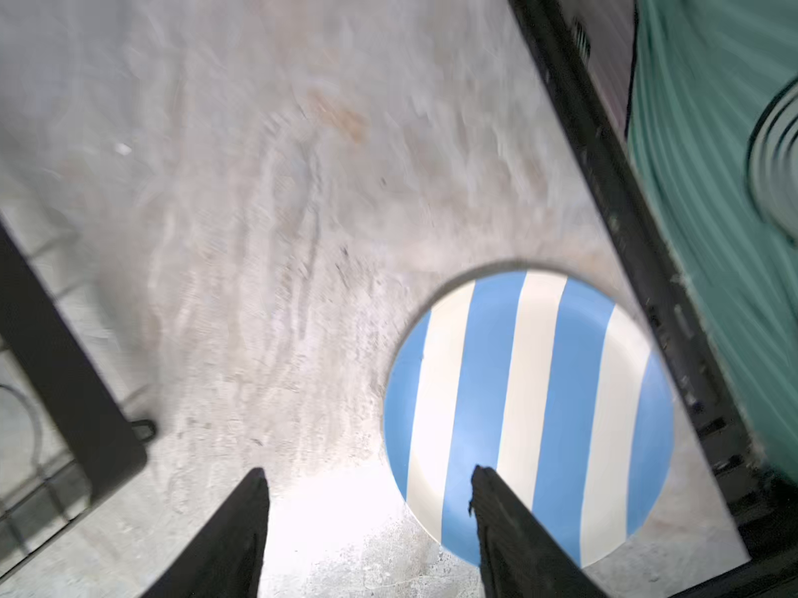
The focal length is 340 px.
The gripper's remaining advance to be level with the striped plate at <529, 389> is 5.3 in.
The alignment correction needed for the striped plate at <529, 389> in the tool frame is 4.8 in to the right and 3.3 in down.
